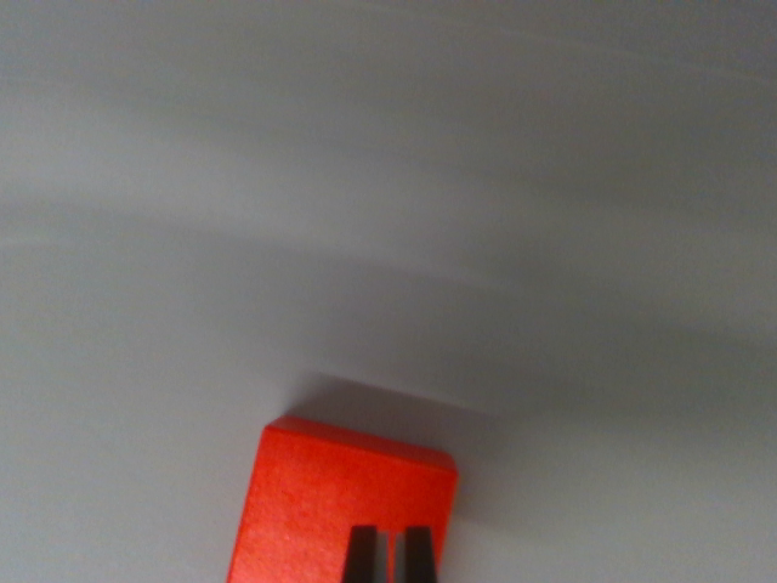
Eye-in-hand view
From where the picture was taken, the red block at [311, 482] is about 6.4 in away.
